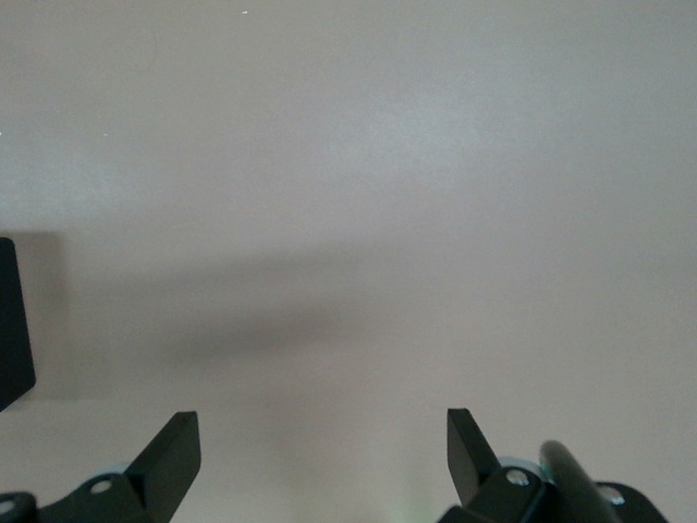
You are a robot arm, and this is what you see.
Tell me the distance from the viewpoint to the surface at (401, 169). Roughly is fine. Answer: 22 in.
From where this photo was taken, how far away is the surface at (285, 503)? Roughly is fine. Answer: 25 in.
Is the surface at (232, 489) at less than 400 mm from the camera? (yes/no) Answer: No.
